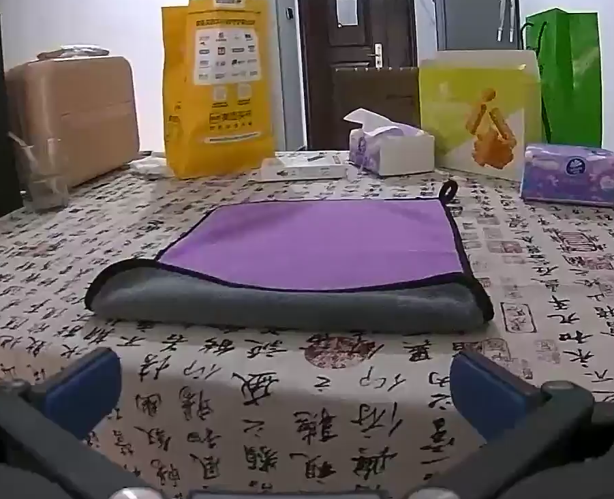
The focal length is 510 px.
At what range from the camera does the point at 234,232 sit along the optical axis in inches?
20.98

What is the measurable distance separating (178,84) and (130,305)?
570 mm

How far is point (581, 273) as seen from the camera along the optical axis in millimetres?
393

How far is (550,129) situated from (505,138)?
0.292 ft

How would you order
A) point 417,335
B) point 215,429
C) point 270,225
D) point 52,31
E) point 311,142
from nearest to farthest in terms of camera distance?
point 215,429 < point 417,335 < point 270,225 < point 52,31 < point 311,142

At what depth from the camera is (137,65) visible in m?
3.070

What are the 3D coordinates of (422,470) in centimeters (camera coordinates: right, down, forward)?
(6.6, 12.5, 26.1)

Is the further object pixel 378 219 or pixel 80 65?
pixel 80 65

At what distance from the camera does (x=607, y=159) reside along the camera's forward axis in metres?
0.540

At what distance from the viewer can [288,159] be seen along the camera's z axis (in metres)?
0.832

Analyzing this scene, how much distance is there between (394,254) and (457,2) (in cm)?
312.8

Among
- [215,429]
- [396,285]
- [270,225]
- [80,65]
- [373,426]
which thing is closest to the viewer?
[373,426]

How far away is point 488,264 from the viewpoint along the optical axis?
16.84 inches

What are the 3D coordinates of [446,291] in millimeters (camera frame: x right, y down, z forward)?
(95, 29, 336)

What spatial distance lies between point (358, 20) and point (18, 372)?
5072 mm

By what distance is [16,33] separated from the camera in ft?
10.380

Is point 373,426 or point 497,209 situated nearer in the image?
point 373,426

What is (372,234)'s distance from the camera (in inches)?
20.07

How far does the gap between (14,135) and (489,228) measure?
0.747 metres

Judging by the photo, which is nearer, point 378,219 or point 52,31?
point 378,219

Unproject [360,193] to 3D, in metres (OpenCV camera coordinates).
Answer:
(0.072, -0.076, 0.685)

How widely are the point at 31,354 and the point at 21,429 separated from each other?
11.91 inches

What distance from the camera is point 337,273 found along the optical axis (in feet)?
1.390
